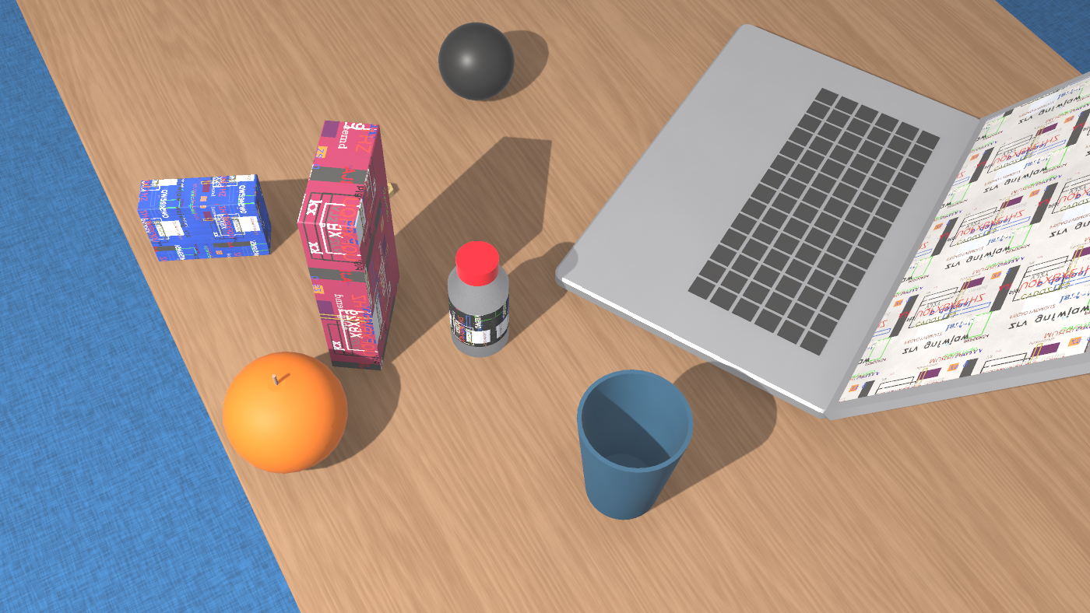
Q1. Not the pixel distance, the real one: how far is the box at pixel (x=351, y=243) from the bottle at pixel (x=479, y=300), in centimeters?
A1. 11.6 centimetres

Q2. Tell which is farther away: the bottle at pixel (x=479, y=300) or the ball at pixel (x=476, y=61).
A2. The ball

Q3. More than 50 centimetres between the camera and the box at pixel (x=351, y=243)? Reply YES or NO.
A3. YES

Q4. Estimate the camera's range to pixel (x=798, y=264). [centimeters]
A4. 88.1 centimetres

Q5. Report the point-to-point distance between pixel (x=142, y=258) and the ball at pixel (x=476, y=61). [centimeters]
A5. 31.7 centimetres

